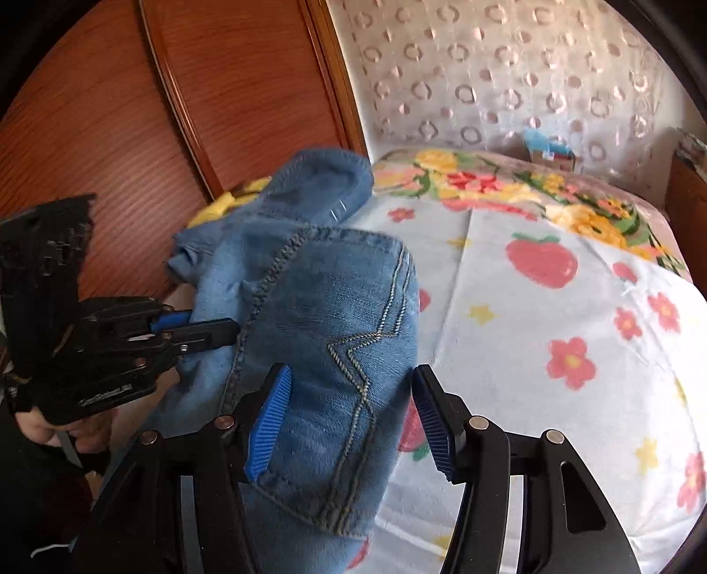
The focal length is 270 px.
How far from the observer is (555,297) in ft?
0.707

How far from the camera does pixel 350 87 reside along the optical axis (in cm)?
167.8

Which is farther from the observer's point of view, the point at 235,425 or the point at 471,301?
the point at 471,301

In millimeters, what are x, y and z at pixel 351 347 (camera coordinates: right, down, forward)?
(0, 21, 130)

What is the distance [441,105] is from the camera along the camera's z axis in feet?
4.918

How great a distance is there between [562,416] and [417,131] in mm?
2134

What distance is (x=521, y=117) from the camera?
1.241 m

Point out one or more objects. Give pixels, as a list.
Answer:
- pants (336,318)

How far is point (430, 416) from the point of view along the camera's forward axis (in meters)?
0.094

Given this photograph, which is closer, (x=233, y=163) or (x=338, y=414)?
(x=338, y=414)

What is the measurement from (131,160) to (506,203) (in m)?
1.171

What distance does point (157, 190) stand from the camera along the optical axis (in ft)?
1.945

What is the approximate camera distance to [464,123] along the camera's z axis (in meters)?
1.510

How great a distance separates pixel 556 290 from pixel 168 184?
883mm

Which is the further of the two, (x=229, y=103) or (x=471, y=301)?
(x=229, y=103)

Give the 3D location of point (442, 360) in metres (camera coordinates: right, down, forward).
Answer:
(0.071, 0.045, 0.210)

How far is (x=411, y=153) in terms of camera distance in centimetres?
122.2

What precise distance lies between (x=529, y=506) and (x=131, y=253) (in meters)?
0.863
